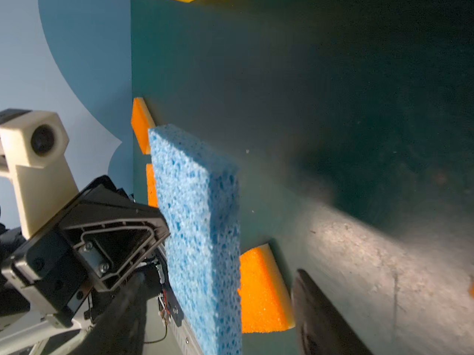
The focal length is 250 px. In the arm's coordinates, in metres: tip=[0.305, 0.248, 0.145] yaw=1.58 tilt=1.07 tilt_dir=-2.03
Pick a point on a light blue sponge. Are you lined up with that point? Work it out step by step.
Light blue sponge: at (199, 230)
Going straight down, the gripper lands at: (380, 217)
Error right in the picture ≈ -0.022 m
Error up in the picture ≈ 0.011 m, after correcting for the viewing angle (in raw pixels, the point is below the landing spot)
Picture right, in the arm's axes = (cos(yaw), sin(yaw)) = (cos(1.58), sin(1.58)) = (-0.009, 1.000)
Picture up, in the arm's axes = (-sin(yaw), cos(yaw)) = (-1.000, -0.009)
Move = error right × picture right + error up × picture up = -0.022 × (-0.009, 1.000) + 0.011 × (-1.000, -0.009) = (-0.011, -0.022) m
Target = tip + move = (0.305, 0.248) + (-0.011, -0.022) = (0.294, 0.226) m
Length of the move = √((-0.011)² + (-0.022)²) = 0.025 m
Lined up (within 0.02 m)? 0.025 ≥ 0.02, so no
